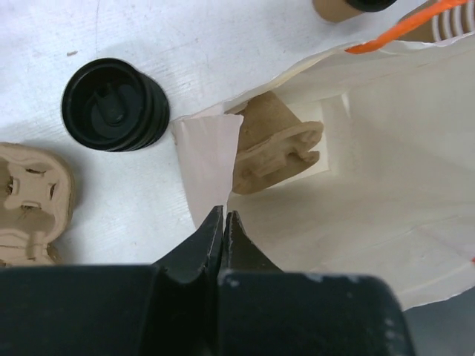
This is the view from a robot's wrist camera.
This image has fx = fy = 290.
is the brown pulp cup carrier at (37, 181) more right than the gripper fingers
No.
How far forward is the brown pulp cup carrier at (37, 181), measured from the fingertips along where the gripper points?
130 millimetres ahead.
